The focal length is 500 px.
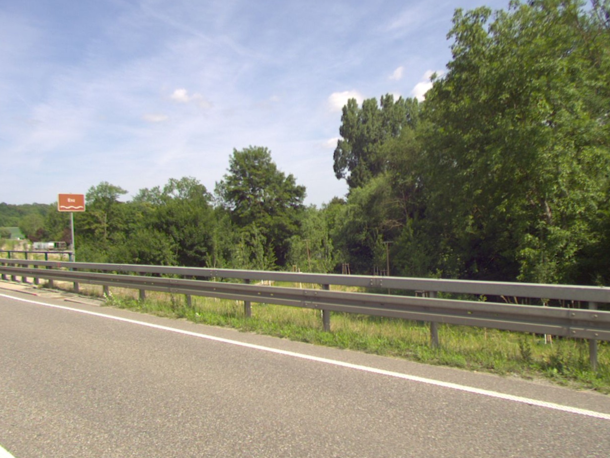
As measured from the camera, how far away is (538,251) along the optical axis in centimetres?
2740

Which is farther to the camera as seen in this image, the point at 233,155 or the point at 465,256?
the point at 233,155

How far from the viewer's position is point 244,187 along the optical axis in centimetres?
6283

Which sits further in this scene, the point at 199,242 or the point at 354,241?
the point at 354,241

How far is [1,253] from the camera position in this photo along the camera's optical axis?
2340 centimetres

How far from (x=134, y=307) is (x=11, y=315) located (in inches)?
98.1

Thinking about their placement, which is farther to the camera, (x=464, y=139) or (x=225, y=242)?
(x=225, y=242)

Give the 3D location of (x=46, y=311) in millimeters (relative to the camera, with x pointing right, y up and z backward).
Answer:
(-5788, -1785, -11195)

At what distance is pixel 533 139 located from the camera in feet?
70.2

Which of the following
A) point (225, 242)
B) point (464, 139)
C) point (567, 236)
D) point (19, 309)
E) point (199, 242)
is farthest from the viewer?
point (225, 242)

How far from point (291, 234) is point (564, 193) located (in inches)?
1567

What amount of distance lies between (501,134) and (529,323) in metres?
16.4

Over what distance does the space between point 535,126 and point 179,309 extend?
18.6 m

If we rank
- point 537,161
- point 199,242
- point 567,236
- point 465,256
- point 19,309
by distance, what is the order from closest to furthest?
point 19,309 < point 537,161 < point 567,236 < point 465,256 < point 199,242

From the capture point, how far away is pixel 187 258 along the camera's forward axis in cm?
5032

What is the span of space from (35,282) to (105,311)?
1000cm

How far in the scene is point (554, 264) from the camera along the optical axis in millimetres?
26828

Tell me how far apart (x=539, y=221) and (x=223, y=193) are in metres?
43.6

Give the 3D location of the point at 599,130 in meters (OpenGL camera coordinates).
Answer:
(11.51, 3.73, -19.23)

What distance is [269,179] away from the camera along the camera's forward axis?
212ft

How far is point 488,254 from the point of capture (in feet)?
139

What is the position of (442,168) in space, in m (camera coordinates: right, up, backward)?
(8.03, 3.45, -28.83)

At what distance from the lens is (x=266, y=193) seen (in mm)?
64130
